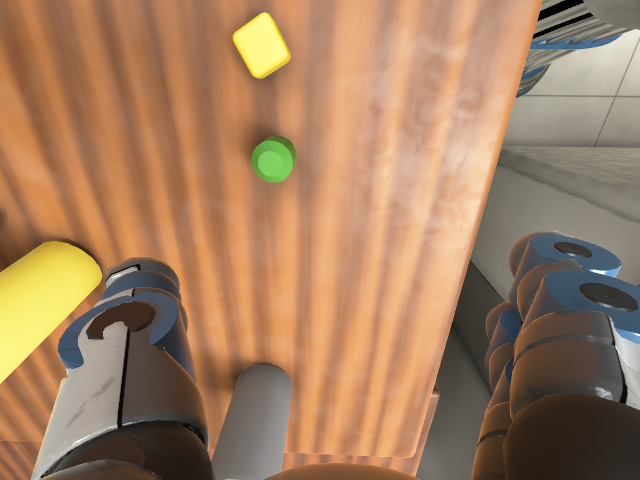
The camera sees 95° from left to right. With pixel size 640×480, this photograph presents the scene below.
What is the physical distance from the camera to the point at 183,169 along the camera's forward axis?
0.323 meters

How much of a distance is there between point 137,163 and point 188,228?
0.290 feet

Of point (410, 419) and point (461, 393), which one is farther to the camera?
point (461, 393)

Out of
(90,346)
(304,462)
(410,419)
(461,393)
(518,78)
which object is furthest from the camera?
(461,393)

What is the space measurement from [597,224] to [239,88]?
84.1 centimetres

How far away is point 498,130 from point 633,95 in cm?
133.4

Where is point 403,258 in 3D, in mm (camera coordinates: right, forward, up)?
(105, 365, -23)

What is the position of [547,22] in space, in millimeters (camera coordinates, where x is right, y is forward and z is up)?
(395, 505, 378)

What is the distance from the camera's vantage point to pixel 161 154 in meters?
0.316

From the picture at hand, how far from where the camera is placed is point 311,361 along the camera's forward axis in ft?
1.490

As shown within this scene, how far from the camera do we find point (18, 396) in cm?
52.0

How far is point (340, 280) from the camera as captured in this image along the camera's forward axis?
1.257ft

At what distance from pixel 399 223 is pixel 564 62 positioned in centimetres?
121.9

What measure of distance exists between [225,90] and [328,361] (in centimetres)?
39.0

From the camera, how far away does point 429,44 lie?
26.3cm

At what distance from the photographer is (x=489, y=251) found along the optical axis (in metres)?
1.136

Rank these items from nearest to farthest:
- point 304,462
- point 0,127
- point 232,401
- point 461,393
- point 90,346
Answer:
point 90,346
point 0,127
point 232,401
point 304,462
point 461,393

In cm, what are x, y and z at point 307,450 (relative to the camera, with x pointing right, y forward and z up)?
(-2.4, 56.7, -41.1)

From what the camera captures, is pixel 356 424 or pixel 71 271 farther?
pixel 356 424

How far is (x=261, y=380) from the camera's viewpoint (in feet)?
1.412

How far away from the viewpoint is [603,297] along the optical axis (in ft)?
0.205

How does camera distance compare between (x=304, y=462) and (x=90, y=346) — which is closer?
(x=90, y=346)

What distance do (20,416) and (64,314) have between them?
16.60 inches
